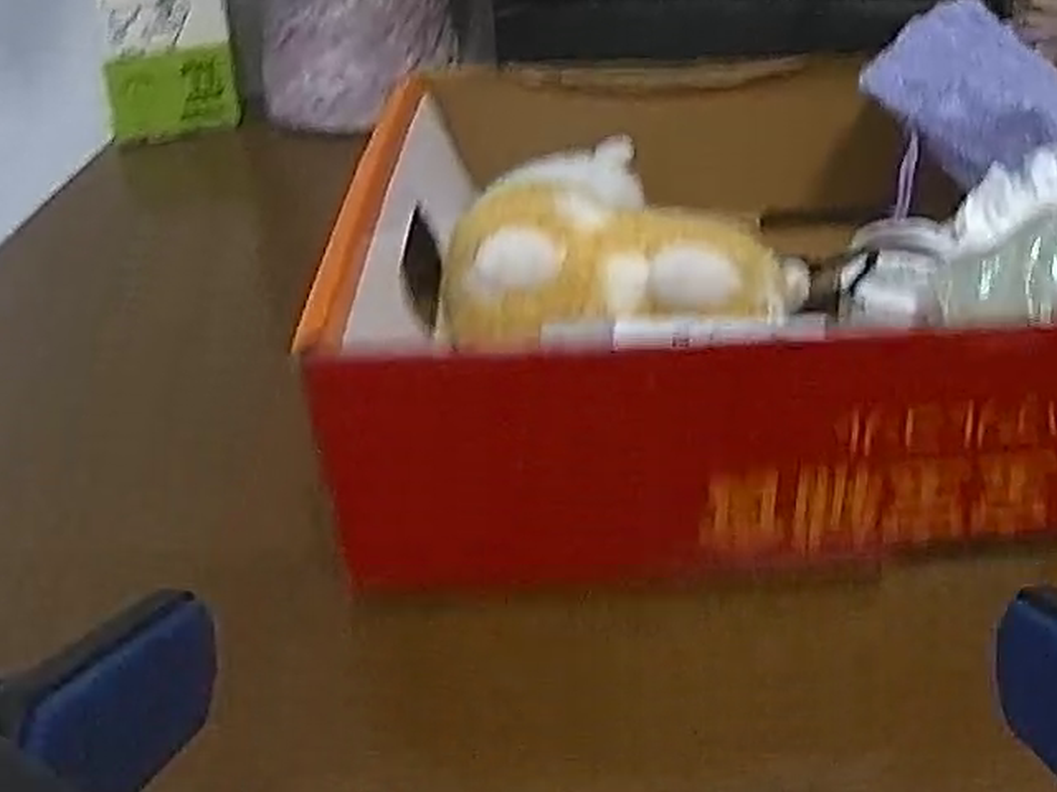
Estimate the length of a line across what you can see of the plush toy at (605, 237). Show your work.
Real size ≈ 8.7 cm
Opposite edges: (447, 255), (736, 223)
Size in the image = √((736 − 447)² + (255 − 223)²) = 291 px
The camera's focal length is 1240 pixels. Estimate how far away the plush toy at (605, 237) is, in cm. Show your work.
Depth = focal length × real size / size in the image = 1240 × 8.7 / 291 = 37.1 cm
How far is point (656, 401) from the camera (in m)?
0.267
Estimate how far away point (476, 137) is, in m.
0.477
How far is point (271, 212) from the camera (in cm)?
54.2
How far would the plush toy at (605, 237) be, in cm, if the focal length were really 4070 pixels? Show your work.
Depth = focal length × real size / size in the image = 4070 × 8.7 / 291 = 121.7 cm
